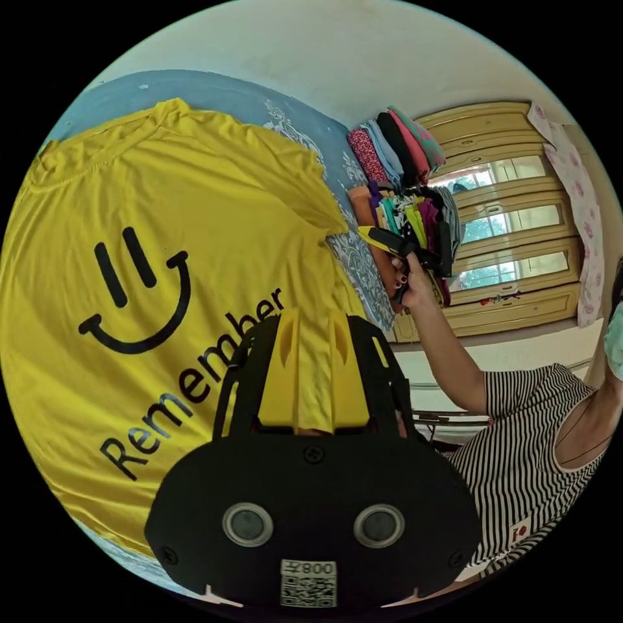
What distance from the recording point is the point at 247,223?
1.012ft

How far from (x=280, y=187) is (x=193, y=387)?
0.451 m

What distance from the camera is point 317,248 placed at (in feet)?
1.411

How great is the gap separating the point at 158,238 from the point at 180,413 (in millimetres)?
251

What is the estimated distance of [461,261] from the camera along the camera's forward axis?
1.477 meters

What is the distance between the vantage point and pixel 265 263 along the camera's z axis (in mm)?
330

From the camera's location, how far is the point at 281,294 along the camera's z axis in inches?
13.78

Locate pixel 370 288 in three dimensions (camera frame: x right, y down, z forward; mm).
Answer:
(212, -104, 649)

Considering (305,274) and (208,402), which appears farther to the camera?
(305,274)

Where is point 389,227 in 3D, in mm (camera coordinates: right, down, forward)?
(295, -345, 621)

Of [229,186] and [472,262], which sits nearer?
[229,186]

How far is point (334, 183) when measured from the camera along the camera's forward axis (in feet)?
1.958

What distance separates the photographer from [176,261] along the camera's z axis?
0.215 m

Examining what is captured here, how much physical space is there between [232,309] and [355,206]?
63.5cm

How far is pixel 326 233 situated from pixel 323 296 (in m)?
0.181

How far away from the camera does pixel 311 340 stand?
38.7 cm

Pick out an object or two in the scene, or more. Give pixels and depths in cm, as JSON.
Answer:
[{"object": "yellow t-shirt", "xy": [162, 260], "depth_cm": 20.1}]

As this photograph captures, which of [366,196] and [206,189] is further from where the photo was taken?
[366,196]
